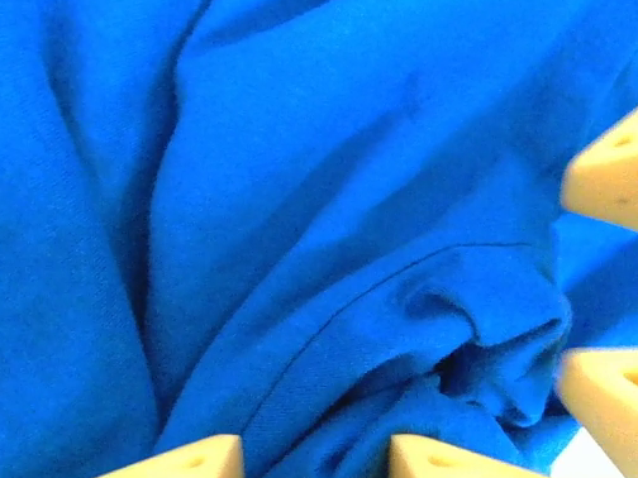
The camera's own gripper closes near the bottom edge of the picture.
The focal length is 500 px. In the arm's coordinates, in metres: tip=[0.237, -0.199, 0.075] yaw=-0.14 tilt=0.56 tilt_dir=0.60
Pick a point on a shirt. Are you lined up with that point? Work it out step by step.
Shirt: at (333, 462)
Spot straight below the gripper: (316, 461)
Gap right in the image ~ 0.003 m
Gap up in the image ~ -0.001 m
Image right, in the arm's axes = (cos(yaw), sin(yaw)) = (cos(-0.14), sin(-0.14)) = (0.990, -0.140)
Image up, in the arm's axes = (-sin(yaw), cos(yaw)) = (0.140, 0.990)
Move = gap right * image right + gap up * image up = 0.003 * (0.990, -0.140) + (-0.001) * (0.140, 0.990) = (0.003, -0.001) m
Goal = tip + move = (0.237, -0.199) + (0.003, -0.001) = (0.240, -0.200) m
Length of the move = sqrt(0.003**2 + (-0.001)**2) = 0.003 m
Lined up (within 0.02 m)? 0.003 < 0.02, so yes
